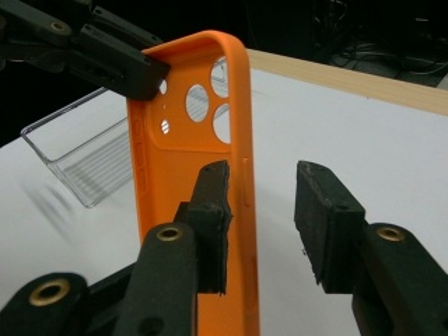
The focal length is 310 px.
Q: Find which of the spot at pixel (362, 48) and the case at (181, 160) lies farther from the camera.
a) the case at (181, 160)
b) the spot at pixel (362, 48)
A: b
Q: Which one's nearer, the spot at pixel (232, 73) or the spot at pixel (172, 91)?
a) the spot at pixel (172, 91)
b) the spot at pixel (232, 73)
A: b
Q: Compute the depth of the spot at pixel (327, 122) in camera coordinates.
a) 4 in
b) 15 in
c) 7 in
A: b
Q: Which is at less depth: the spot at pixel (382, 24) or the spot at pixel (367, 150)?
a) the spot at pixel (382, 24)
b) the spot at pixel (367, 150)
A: b
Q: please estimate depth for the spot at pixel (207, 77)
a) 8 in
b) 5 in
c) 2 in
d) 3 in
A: b
